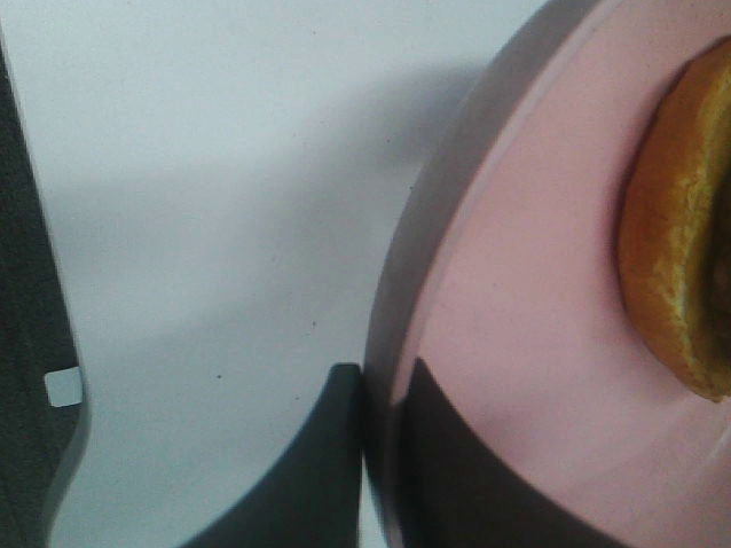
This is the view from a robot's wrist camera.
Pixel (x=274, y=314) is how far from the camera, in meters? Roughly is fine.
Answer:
0.23 m
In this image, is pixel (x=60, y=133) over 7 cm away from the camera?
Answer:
yes
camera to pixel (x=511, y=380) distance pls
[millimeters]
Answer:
141 mm
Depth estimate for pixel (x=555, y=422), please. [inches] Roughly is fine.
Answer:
6 in
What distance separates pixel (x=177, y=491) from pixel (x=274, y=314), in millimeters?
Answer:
77 mm
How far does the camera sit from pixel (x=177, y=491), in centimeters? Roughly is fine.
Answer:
23 cm
